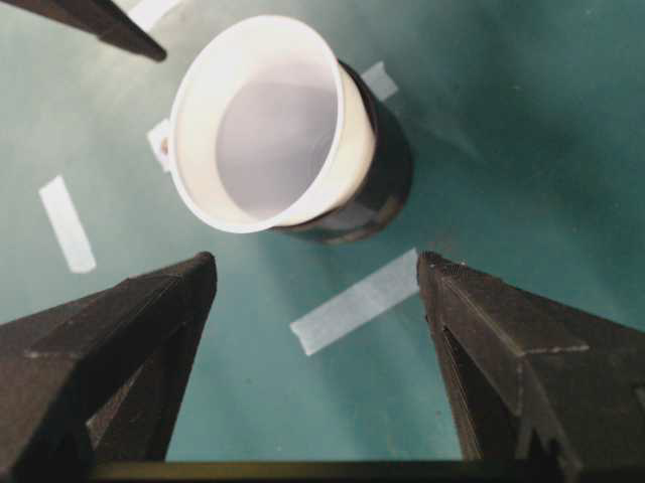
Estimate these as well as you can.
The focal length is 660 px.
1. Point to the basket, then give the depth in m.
not in view
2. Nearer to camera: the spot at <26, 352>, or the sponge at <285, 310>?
sponge not found
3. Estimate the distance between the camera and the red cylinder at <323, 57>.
not in view
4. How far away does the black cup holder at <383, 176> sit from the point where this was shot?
0.244 m
